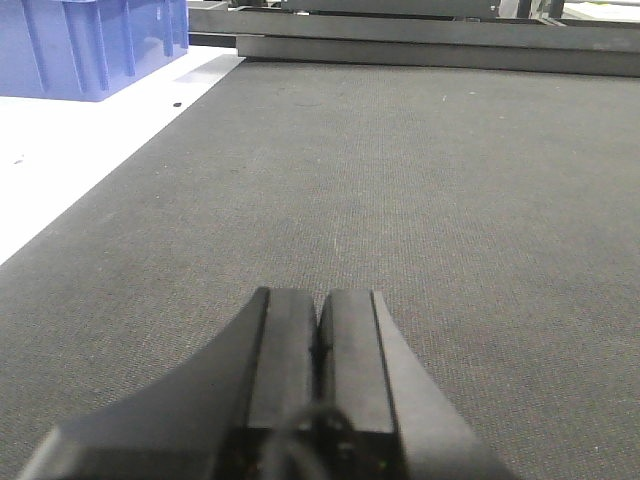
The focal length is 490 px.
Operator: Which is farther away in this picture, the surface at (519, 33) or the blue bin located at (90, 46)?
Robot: The surface at (519, 33).
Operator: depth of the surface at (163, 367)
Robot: 10.6 inches.
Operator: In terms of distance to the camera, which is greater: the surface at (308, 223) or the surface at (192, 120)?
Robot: The surface at (192, 120).
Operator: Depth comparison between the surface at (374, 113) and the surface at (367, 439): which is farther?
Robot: The surface at (374, 113).
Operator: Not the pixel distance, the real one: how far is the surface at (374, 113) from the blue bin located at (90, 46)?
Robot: 17.0 inches.
